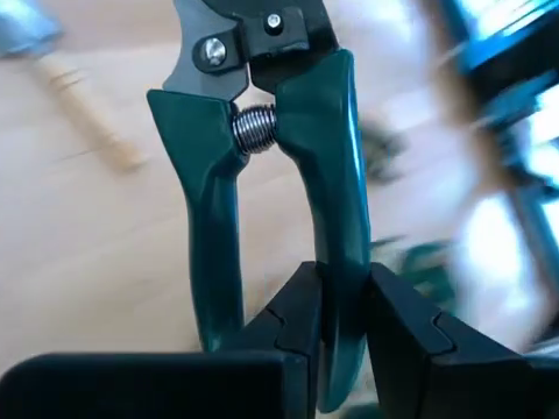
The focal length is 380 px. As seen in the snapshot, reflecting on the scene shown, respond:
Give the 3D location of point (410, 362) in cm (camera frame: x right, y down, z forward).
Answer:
(2.3, 2.7, 6.4)

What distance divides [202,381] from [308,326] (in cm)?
3.4

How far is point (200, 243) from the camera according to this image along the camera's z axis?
0.310 ft

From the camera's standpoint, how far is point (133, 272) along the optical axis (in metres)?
0.277

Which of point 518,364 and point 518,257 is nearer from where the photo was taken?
point 518,364

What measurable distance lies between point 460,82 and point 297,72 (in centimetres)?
54.9

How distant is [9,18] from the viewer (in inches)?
10.57

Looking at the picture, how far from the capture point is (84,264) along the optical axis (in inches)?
10.38

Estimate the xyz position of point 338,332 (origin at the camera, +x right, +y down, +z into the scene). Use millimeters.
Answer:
(14, 30, 91)

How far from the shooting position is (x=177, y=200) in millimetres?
304

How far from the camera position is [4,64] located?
0.877 ft

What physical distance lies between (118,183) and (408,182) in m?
0.314

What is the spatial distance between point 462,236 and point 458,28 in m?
0.317

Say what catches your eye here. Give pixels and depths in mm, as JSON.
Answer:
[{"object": "pruning shears", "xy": [325, 175], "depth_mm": 89}]

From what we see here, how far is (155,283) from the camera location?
28.3 centimetres

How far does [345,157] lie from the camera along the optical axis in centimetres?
8.7

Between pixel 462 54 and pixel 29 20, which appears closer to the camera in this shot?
pixel 29 20

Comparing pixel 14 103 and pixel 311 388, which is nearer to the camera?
pixel 311 388
